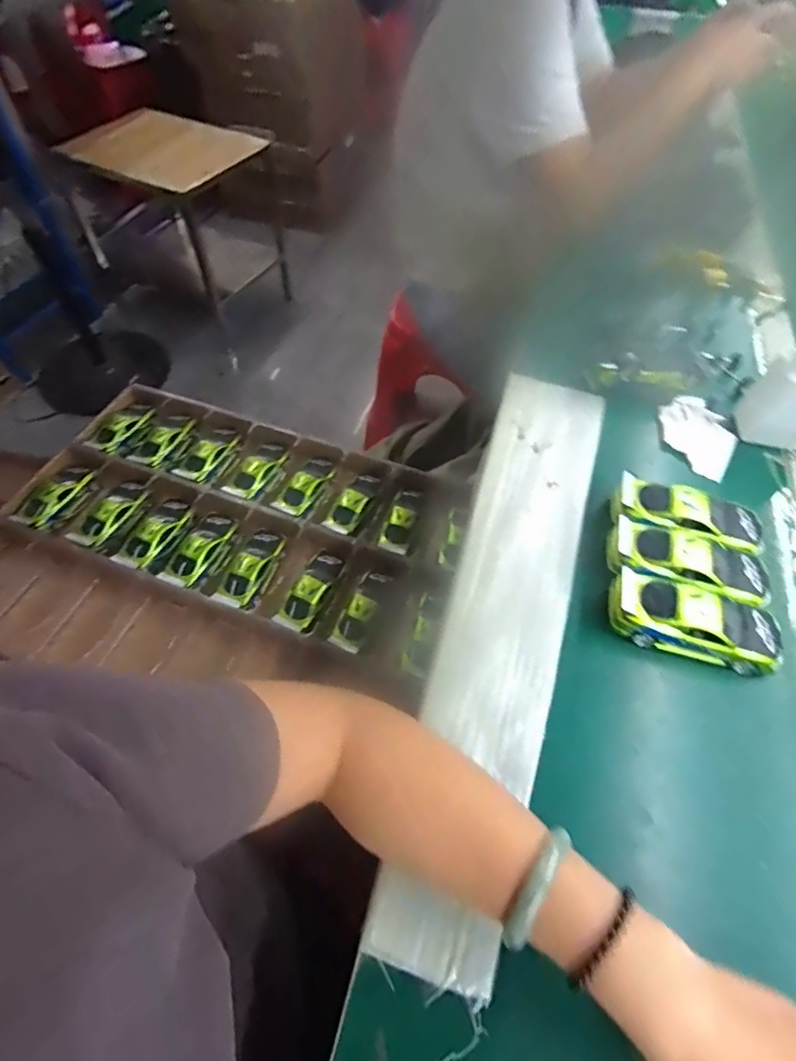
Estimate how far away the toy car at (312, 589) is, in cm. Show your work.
Endpoints: (329, 555), (290, 628)
True size: about 10.9 cm
Size in the image = sqrt((329 - 290)^2 + (628 - 555)^2) = 83 px
Focal length: about 510 px
Distance from the camera = focal length * true size / size in the image = 510 * 10.9 / 83 = 67.0 cm
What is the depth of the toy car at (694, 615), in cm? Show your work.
Endpoints: (606, 599), (782, 647)
True size: about 14.5 cm
Size in the image = sqrt((782 - 606)^2 + (647 - 599)^2) = 182 px
Distance from the camera = focal length * true size / size in the image = 510 * 14.5 / 182 = 40.6 cm
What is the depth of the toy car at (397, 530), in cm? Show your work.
Endpoints: (405, 507), (390, 551)
True size: about 6.6 cm
Size in the image = sqrt((405 - 390)^2 + (551 - 507)^2) = 46 px
Distance from the camera = focal length * true size / size in the image = 510 * 6.6 / 46 = 73.2 cm
